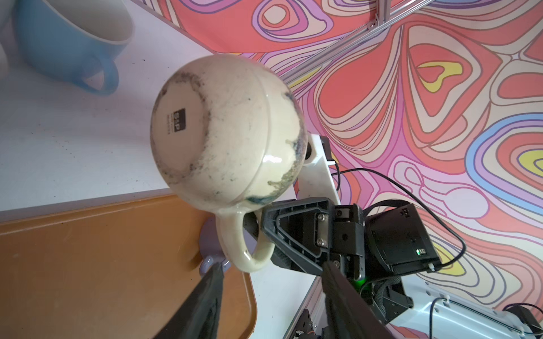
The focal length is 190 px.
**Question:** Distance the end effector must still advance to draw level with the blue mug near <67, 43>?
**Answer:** about 15.2cm

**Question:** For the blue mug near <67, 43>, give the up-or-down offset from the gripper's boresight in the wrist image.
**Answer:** up: 10.5cm

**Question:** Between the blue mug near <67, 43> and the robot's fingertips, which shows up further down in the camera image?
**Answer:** the robot's fingertips

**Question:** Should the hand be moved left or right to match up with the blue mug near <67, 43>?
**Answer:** left

